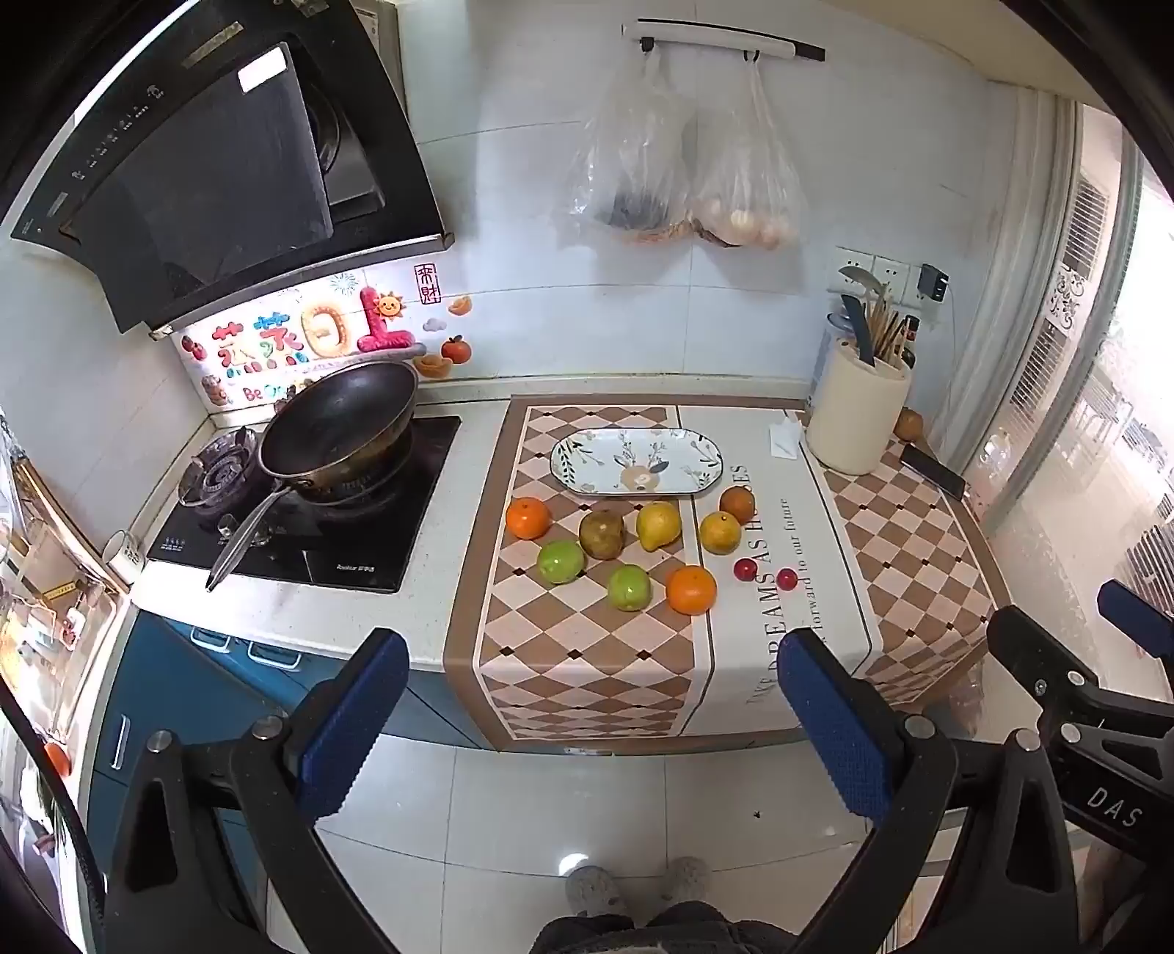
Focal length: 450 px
If the wok is to end up where the brown pear at (602, 534) is now, must it go right or left in the camera view?
Answer: right
To move the wok away from the middle of the image, do I slide it left or right?
Answer: left
Suppose the yellow pear at (659, 525) gets the label 'larger item' and the empty oval plate at (637, 461) gets 'smaller item'. Is that labeling mistaken?
Answer: yes
